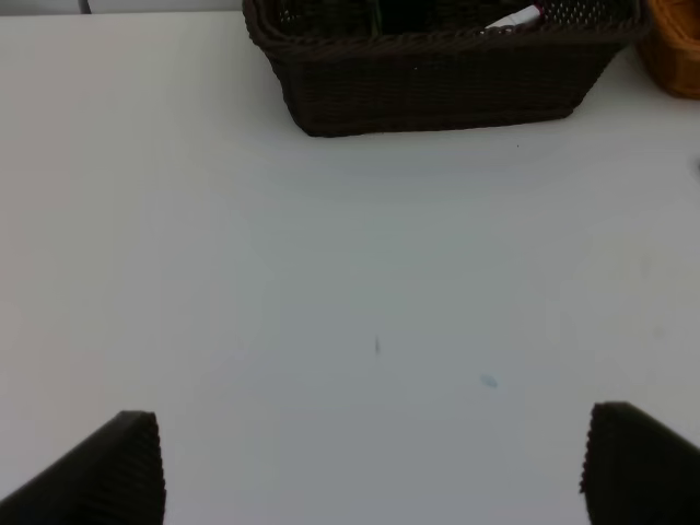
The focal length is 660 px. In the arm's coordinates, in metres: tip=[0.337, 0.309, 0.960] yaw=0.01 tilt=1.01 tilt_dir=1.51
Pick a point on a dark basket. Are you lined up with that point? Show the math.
Dark basket: at (438, 86)
Spot straight below the gripper: below the picture
Gap right in the picture ≈ 0.083 m
Gap up in the picture ≈ 0.346 m
Picture right, in the arm's axes = (cos(yaw), sin(yaw)) = (cos(0.01), sin(0.01)) = (1.000, 0.010)
Picture up, in the arm's axes = (-sin(yaw), cos(yaw)) = (-0.010, 1.000)
Move = gap right × picture right + gap up × picture up = 0.083 × (1.000, 0.010) + 0.346 × (-0.010, 1.000) = (0.080, 0.347) m
New position = tip + move = (0.337, 0.309) + (0.080, 0.347) = (0.417, 0.656) m
Length of the move = √(0.080² + 0.347²) = 0.356 m
Lined up (within 0.02 m)? 0.356 ≥ 0.02, so no
